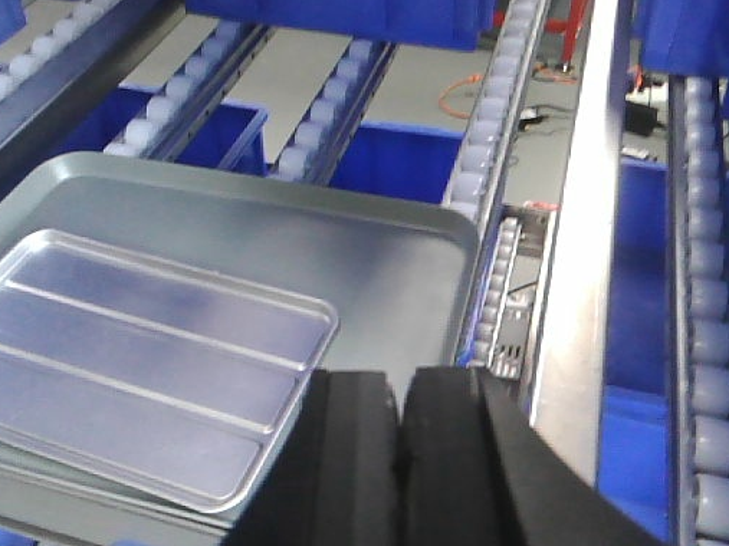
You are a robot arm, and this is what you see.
pixel (352, 45) depth (from camera) ... 31.6 inches
pixel (256, 255) depth (from camera) ... 21.5 inches
pixel (680, 289) depth (from camera) ... 19.1 inches
